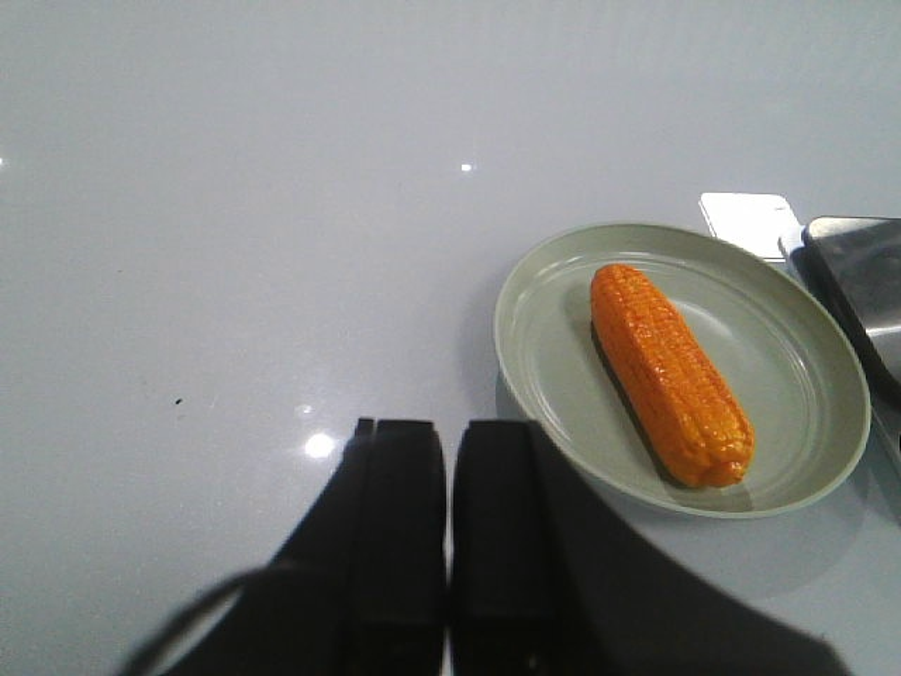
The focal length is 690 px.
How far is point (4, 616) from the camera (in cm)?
28.1
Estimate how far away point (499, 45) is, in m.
0.636
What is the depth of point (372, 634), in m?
0.073
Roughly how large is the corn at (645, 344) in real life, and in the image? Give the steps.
True size ≈ 13.4 cm
Edge pixels: (600, 269), (730, 483)
Size in the image = √((730 − 600)² + (483 − 269)²) = 250 px
